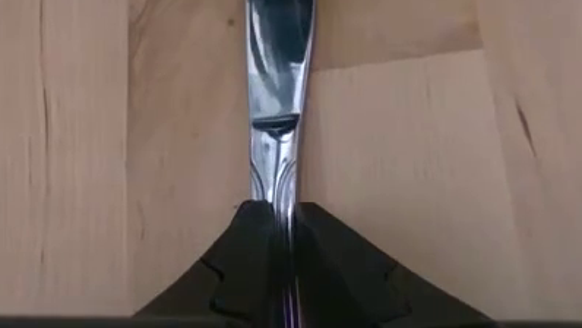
Input: What's the range from the camera to the spot at pixel (323, 6)? Tell me briefly.
Output: Close to 9.8 centimeters.
Input: Checking: how far is the spot at pixel (484, 242) from my camera right now? Tell me briefly.
Output: About 9.0 centimeters from the camera.
Input: What depth would a depth sensor at the camera report for the spot at pixel (141, 12)? Tell me briefly.
Output: It's about 10.2 centimeters away.
Input: camera to the spot at pixel (199, 109) distance pls
Tell me briefly.
Output: Close to 9.7 centimeters.
Input: What depth would a depth sensor at the camera report for the spot at pixel (512, 177)? Tell me briefly.
Output: Looks like 9.1 centimeters.
